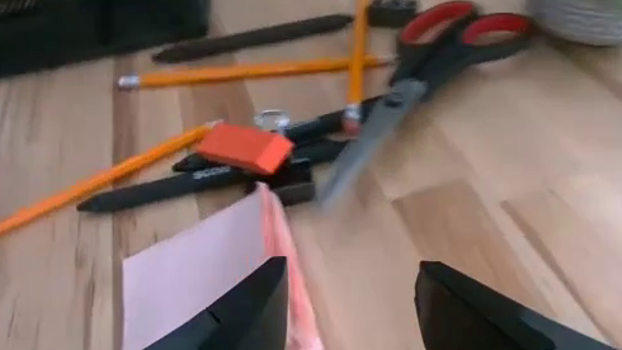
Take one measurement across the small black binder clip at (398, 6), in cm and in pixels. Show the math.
True size ≈ 3.3 cm
Edge pixels: (368, 6), (418, 6)
Size in pixels = 418 - 368 = 50 px
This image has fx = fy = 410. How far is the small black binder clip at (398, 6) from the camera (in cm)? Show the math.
Distance = focal length · true size / size in pixels = 410 · 3.3 / 50 = 27.1 cm
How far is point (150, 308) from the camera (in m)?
0.171
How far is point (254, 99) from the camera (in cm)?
25.3
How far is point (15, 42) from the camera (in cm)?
29.9
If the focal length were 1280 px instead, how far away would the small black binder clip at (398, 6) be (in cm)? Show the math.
Distance = focal length · true size / size in pixels = 1280 · 3.3 / 50 = 84.5 cm
